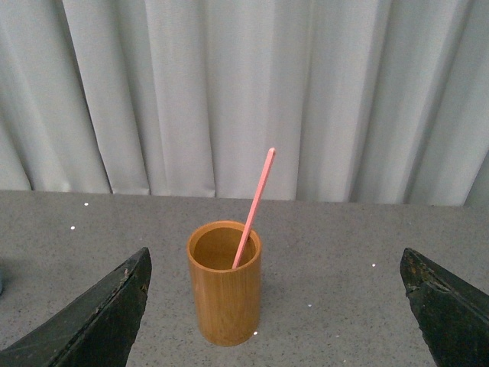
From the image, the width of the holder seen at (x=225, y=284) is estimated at 7 cm.
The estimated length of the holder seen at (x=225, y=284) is 15 cm.
